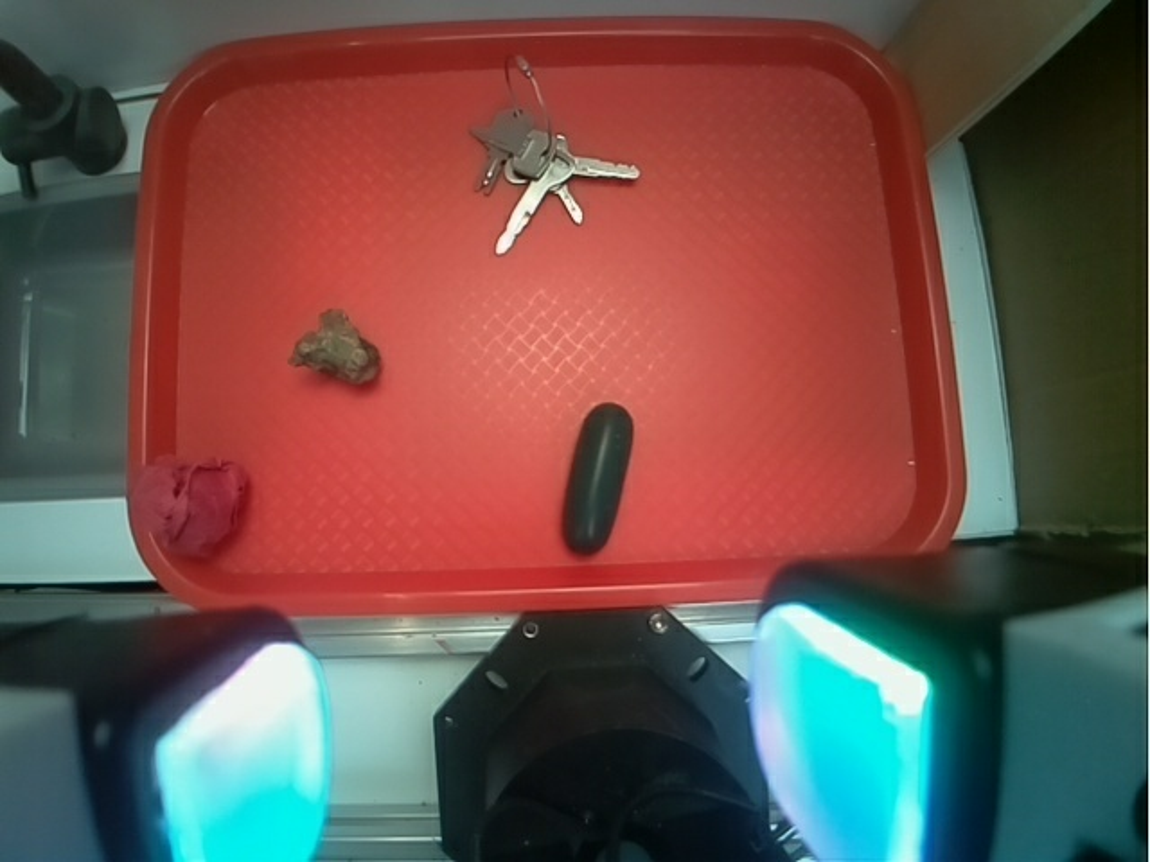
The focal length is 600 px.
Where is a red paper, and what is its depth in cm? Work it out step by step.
Pixel: (189, 507)
Edge pixels: (132, 506), (239, 512)
Span in pixels = sqrt((239 - 132)^2 + (512 - 506)^2) = 107 px
Real span ≈ 4.5 cm
Depth = focal length * real span / span in pixels = 600 * 4.5 / 107 = 25.2 cm
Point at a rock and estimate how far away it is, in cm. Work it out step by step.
Pixel: (336, 347)
Edge pixels: (305, 334), (380, 359)
Span in pixels = sqrt((380 - 305)^2 + (359 - 334)^2) = 79 px
Real span ≈ 3.5 cm
Depth = focal length * real span / span in pixels = 600 * 3.5 / 79 = 26.6 cm
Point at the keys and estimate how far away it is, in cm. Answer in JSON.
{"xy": [534, 164], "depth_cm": 29.9}
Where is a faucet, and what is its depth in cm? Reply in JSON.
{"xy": [53, 115], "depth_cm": 28.3}
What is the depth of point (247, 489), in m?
0.291
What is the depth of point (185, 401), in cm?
29.4
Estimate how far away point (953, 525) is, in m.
0.276
